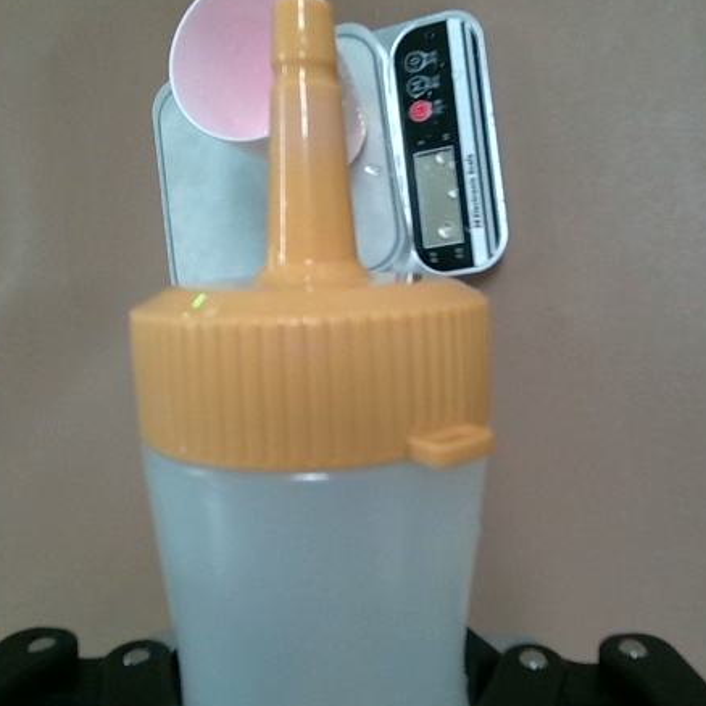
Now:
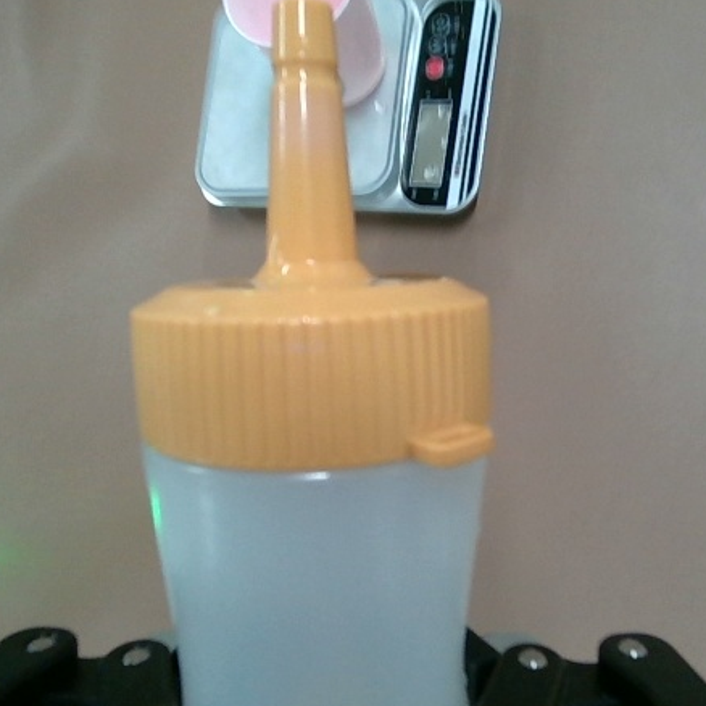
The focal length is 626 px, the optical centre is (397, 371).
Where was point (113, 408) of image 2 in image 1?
[140, 566]
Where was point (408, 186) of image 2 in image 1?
[424, 248]
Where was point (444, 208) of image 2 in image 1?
[471, 267]
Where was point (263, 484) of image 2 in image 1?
moved
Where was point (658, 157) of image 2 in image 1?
[698, 156]
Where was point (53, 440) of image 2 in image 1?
[79, 617]
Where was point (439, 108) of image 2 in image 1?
[437, 156]
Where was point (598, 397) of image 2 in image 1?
[700, 440]
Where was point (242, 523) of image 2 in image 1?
moved
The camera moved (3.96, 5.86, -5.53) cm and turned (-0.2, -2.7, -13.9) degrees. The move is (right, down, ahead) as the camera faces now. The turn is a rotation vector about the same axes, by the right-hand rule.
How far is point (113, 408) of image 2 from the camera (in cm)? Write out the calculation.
In image 1: (140, 566)
Lens distortion: small
Without the rotation = (140, 566) rotated by (0.2, 2.7, 13.9) degrees = (136, 497)
Shift in y = 497 - 408 = 89 px
Pixels from centre = 497 - 371 = 126 px
Depth = (focal length * move down - pixels from centre * move ahead) / shift = (626 * 5.86 - 126 * (-5.53)) / 89 = (3668.36 - (-696.78)) / 89 = 4365.14 / 89 = 49.0 cm
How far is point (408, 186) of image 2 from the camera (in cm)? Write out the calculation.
In image 1: (424, 248)
Lens distortion: small
Without the rotation = (424, 248) rotated by (0.2, 2.7, 13.9) degrees = (483, 259)
Shift in x = 483 - 408 = 75 px
Pixels from centre = 483 - 397 = 86 px
Depth = (focal length * move right - pixels from centre * move ahead) / shift = (626 * 3.96 - 86 * (-5.53)) / 75 = (2478.96 - (-475.58)) / 75 = 2954.54 / 75 = 39.4 cm
